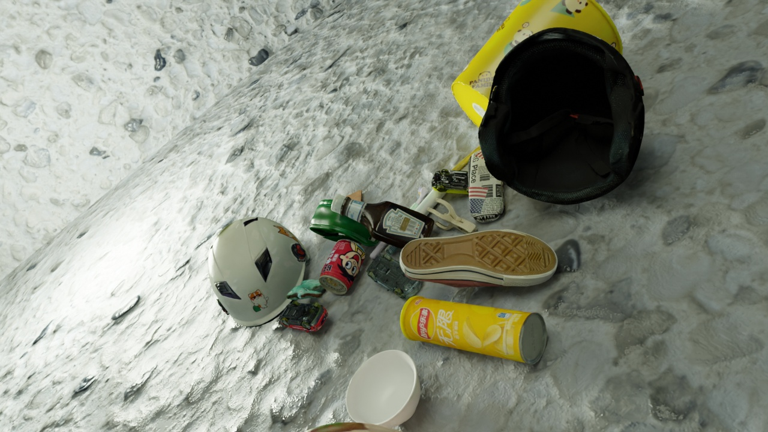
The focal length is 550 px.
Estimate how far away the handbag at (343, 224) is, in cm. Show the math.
Edges: (319, 201), (375, 245)
Physical size parallel to the image plane ≈ 14.6 cm
Size in pixels = √((375 − 319)² + (245 − 201)²) = 71 px
Depth = focal length × physical size ÷ size in pixels = 550 × 14.6 ÷ 71 = 113.1 cm
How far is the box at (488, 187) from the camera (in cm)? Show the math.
Edges: (480, 151), (484, 223)
Physical size parallel to the image plane ≈ 13.5 cm
Size in pixels = √((484 − 480)² + (223 − 151)²) = 72 px
Depth = focal length × physical size ÷ size in pixels = 550 × 13.5 ÷ 72 = 103.1 cm
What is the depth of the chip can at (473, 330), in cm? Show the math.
Edges: (401, 311), (547, 341)
Physical size parallel to the image plane ≈ 21.7 cm
Size in pixels = √((547 − 401)² + (341 − 311)²) = 149 px
Depth = focal length × physical size ÷ size in pixels = 550 × 21.7 ÷ 149 = 80.1 cm
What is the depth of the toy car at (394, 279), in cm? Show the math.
Edges: (372, 260), (418, 292)
Physical size parallel to the image plane ≈ 10.4 cm
Size in pixels = √((418 − 372)² + (292 − 260)²) = 56 px
Depth = focal length × physical size ÷ size in pixels = 550 × 10.4 ÷ 56 = 102.1 cm
